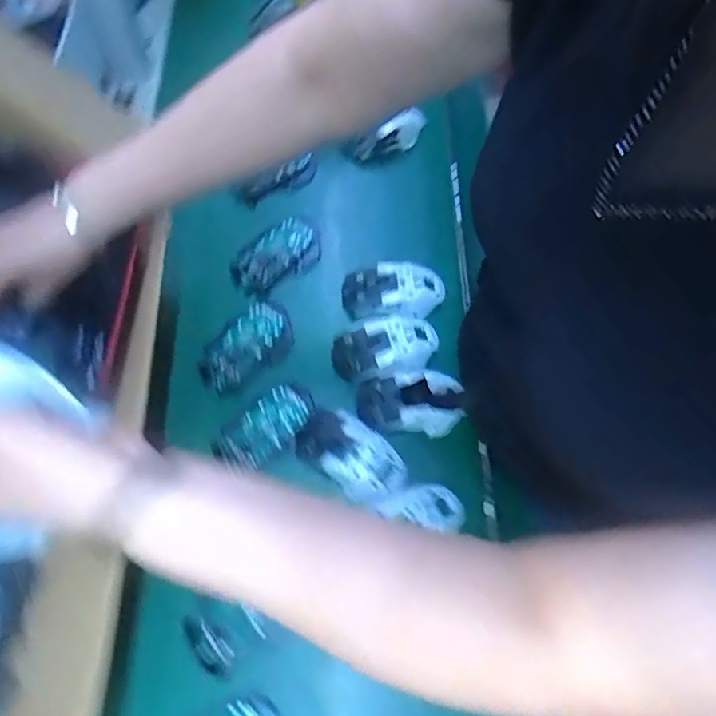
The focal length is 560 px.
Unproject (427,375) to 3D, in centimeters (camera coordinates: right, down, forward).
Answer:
(7.3, 1.9, 58.2)

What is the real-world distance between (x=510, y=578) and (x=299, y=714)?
327 millimetres

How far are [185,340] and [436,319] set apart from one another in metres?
0.305

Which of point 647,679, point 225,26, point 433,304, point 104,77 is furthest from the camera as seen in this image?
point 225,26

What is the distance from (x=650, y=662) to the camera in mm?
213

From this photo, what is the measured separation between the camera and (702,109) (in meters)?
0.212

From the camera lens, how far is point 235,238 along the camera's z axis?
68.2cm

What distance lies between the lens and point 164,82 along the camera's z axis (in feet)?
2.731

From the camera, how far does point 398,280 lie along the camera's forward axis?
2.037 ft

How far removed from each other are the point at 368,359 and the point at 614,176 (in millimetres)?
393

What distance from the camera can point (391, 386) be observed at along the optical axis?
58.9cm

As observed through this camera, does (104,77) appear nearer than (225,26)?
Yes

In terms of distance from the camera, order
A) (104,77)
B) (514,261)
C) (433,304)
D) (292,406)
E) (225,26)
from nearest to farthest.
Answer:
1. (514,261)
2. (292,406)
3. (433,304)
4. (104,77)
5. (225,26)

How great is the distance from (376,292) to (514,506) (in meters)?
0.263

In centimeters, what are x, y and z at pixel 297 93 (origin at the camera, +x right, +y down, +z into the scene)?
(-4.2, -18.3, 38.6)

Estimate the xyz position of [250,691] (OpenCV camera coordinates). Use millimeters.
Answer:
(-95, 294, 491)

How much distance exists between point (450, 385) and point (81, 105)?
23.51 inches

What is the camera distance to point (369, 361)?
0.600 meters

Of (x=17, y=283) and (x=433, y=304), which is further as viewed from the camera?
(x=433, y=304)

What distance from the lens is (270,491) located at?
0.291 m

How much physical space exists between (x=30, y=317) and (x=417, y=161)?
0.500 metres

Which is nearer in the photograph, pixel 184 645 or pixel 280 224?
pixel 184 645

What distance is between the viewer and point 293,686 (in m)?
0.499
